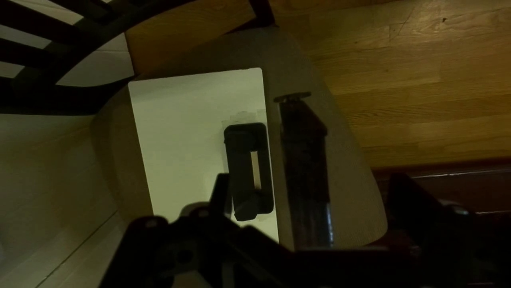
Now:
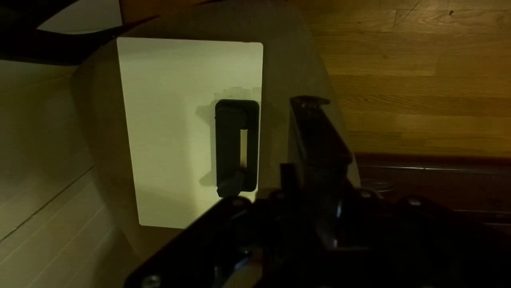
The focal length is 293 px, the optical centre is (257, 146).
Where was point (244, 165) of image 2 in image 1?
[259, 187]
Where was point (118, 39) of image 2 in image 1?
[129, 83]
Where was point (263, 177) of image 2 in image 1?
[279, 196]
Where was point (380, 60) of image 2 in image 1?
[382, 74]
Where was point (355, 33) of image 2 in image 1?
[353, 53]
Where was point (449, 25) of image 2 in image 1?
[444, 31]
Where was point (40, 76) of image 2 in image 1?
[63, 130]
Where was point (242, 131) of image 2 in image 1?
[252, 153]
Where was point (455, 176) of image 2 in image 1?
[482, 178]
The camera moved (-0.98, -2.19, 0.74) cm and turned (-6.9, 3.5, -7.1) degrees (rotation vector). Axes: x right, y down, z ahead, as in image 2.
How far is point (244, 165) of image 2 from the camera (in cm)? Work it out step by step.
In image 1: (259, 187)
Lens distortion: small
Corrected for the turn = (259, 187) rotated by (6.9, -3.5, 7.1) degrees = (238, 150)
Shift in y = 150 - 165 = -15 px
Pixels from centre = 150 - 146 = 4 px
Depth = (focal length * move down - pixels from centre * move ahead) / shift = (293 * (-2.19) - 4 * 0.74) / (-15) = (-641.67 - 2.96) / (-15) = -644.63 / (-15) = 43.0 cm
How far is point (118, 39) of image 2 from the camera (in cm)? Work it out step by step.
In image 1: (129, 83)
Lens distortion: small
Corrected for the turn = (129, 83) rotated by (6.9, -3.5, 7.1) degrees = (113, 25)
Shift in y = 25 - 39 = -14 px
Pixels from centre = 25 - 146 = -121 px
Depth = (focal length * move down - pixels from centre * move ahead) / shift = (293 * (-2.19) - (-121) * 0.74) / (-14) = (-641.67 - (-89.54)) / (-14) = -552.13 / (-14) = 39.4 cm
